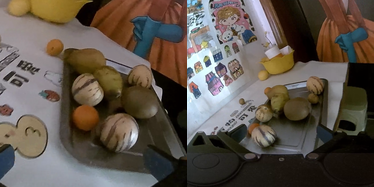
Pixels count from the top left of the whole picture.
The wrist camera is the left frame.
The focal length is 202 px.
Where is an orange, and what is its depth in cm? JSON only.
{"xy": [85, 117], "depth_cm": 25.5}
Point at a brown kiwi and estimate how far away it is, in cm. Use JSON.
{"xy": [139, 102], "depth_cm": 31.5}
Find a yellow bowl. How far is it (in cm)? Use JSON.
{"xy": [54, 4], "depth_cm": 51.3}
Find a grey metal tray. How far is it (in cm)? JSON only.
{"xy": [69, 143], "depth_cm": 22.0}
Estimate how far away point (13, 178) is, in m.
0.170
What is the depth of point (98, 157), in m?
0.235
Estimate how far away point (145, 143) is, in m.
0.294
